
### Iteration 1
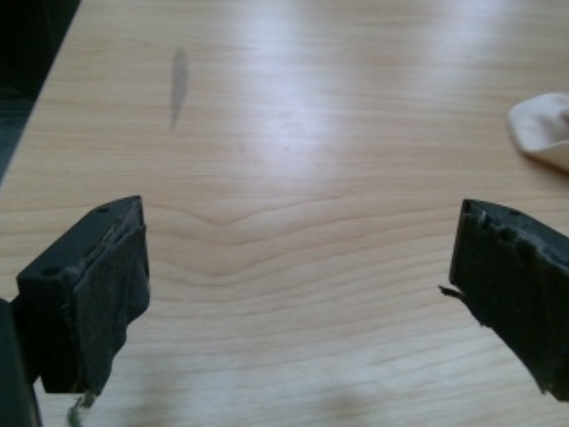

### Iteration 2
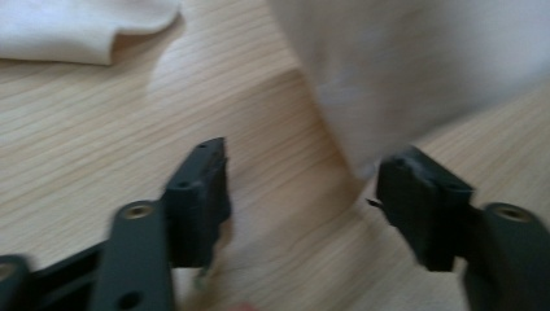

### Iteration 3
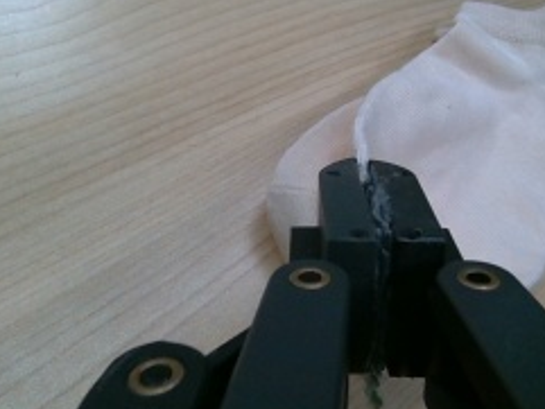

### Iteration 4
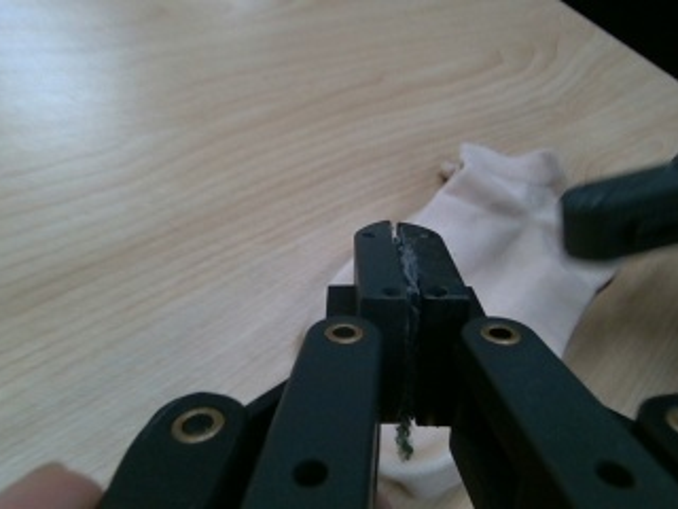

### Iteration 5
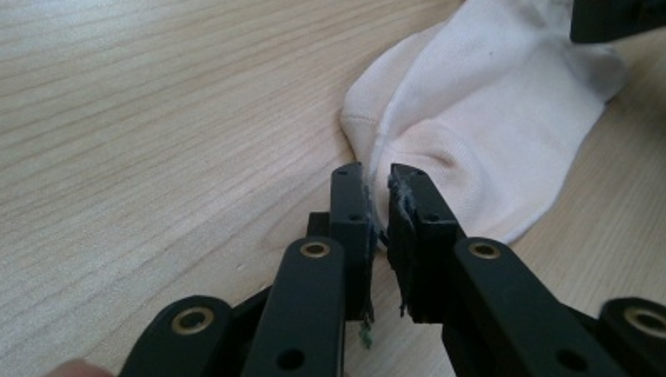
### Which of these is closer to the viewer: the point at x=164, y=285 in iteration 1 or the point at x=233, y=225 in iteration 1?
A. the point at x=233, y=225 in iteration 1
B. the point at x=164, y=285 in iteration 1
B.

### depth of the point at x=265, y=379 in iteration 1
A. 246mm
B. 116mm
B.

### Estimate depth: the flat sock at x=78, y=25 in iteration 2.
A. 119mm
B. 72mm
A.

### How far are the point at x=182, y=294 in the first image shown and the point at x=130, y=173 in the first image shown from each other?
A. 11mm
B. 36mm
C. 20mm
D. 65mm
D.

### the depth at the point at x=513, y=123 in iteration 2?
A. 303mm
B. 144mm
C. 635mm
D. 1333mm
B.

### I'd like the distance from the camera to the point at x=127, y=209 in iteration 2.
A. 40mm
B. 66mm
B.

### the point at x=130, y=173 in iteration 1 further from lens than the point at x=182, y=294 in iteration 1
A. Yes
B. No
A.

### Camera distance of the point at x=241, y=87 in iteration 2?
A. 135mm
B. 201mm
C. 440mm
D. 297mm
A.

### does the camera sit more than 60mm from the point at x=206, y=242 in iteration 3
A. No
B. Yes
B.

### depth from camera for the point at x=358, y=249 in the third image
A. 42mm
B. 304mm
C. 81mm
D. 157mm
C.

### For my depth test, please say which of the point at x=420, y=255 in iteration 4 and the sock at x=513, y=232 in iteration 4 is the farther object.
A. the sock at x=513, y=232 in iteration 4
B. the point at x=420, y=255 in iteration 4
A.

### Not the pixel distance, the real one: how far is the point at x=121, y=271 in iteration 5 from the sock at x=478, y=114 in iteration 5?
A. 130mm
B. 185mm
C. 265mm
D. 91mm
A.

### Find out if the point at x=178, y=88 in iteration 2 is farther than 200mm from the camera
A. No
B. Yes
A.

